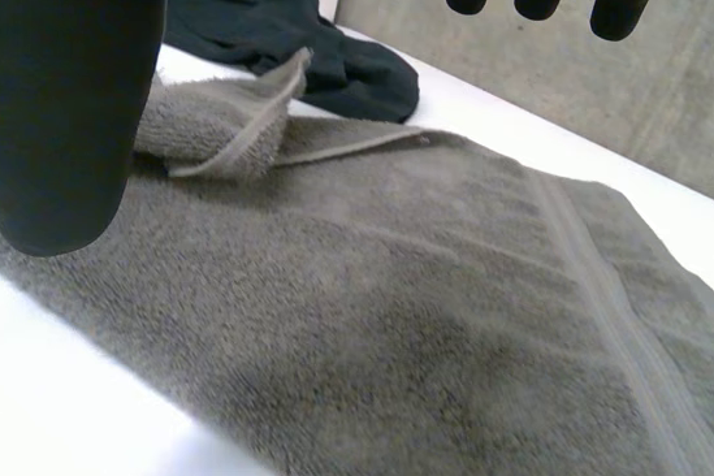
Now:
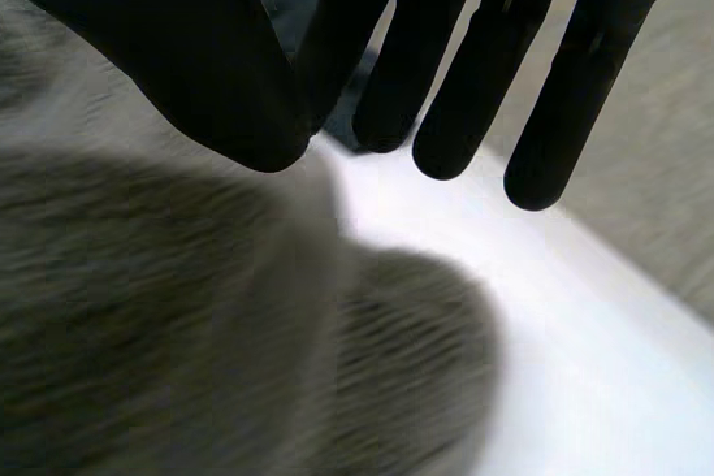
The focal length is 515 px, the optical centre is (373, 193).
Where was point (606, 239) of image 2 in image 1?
[572, 128]
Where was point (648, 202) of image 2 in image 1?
[595, 92]
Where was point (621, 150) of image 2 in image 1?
[567, 58]
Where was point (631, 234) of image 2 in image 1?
[589, 119]
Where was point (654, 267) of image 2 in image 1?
[610, 138]
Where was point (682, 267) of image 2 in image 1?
[629, 133]
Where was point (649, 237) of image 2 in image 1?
[602, 118]
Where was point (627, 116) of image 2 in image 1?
[566, 31]
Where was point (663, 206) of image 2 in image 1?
[607, 92]
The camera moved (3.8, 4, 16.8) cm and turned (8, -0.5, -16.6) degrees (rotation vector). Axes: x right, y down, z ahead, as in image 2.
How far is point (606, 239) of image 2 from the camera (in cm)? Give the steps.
Same point in image 1: (572, 128)
Lens distortion: small
With the camera's turn undone = (572, 128) rotated by (-8, 0.5, 16.6) degrees = (577, 259)
Disparity in x = 577 - 606 = -29 px
Pixels from centre = 577 - 373 = 204 px
Depth = (focal length * move right - pixels from centre * move ahead) / disparity = (515 * 3.8 - 204 * 16.8) / (-29) = (1957 - 3427.2) / (-29) = -1470.2 / (-29) = 50.7 cm
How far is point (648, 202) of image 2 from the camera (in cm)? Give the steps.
Same point in image 1: (595, 92)
Lens distortion: small
With the camera's turn undone = (595, 92) rotated by (-8, 0.5, 16.6) degrees = (608, 231)
Disparity in x = 608 - 648 = -40 px
Pixels from centre = 608 - 373 = 235 px
Depth = (focal length * move right - pixels from centre * move ahead) / disparity = (515 * 3.8 - 235 * 16.8) / (-40) = (1957 - 3948) / (-40) = -1991 / (-40) = 49.8 cm
